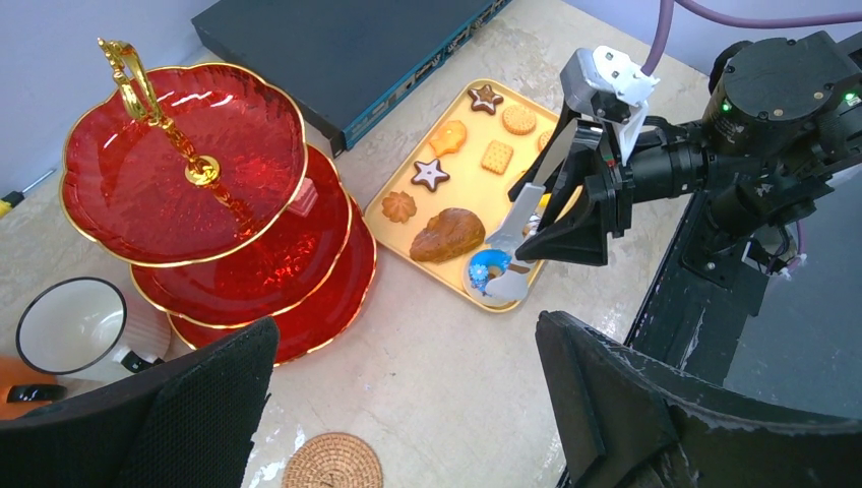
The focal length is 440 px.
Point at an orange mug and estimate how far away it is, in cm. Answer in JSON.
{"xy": [31, 388], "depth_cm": 38.3}
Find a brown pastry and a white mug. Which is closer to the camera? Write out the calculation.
Brown pastry: at (450, 236), depth ≈ 52.9 cm
White mug: at (90, 336), depth ≈ 47.0 cm
Depths: 47.0 < 52.9
Closer to the camera: white mug
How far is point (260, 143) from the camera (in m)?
0.314
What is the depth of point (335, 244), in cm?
38.6
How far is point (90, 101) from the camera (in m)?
0.563
